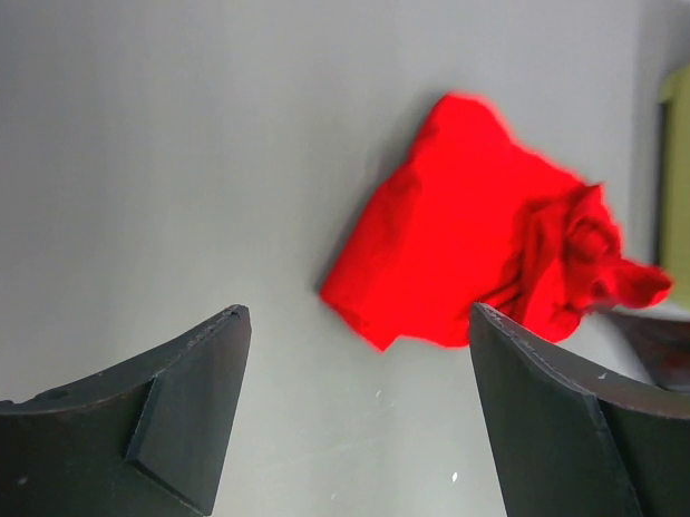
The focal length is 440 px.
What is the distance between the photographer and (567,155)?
49.6 centimetres

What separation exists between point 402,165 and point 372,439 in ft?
0.79

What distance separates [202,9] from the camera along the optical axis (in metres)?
0.29

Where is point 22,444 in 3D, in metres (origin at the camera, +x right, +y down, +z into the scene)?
(-0.038, 0.022, 0.052)

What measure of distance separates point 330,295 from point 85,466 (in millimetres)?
275

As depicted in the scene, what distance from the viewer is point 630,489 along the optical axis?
0.06m

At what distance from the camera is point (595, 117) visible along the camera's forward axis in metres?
0.52

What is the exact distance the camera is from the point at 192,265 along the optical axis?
0.30 m

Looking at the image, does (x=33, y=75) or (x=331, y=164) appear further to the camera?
(x=331, y=164)

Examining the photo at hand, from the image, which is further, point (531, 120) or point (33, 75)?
point (531, 120)

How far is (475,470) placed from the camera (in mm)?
456

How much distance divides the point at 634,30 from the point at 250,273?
0.58m

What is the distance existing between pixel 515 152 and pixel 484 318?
344 millimetres

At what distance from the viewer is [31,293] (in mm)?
257

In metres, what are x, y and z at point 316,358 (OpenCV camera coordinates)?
(-0.023, 0.081, 0.352)

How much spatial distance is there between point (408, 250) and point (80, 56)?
0.25 metres

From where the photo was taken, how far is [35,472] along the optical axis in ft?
0.19

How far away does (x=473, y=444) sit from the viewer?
451 mm

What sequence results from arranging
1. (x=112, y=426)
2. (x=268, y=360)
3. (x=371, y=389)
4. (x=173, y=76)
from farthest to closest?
1. (x=371, y=389)
2. (x=268, y=360)
3. (x=173, y=76)
4. (x=112, y=426)

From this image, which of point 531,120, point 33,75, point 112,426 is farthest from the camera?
point 531,120

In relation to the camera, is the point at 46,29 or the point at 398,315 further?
the point at 398,315

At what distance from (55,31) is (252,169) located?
0.14 metres

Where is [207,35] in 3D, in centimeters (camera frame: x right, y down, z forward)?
(-9.3, -15.1, 29.5)
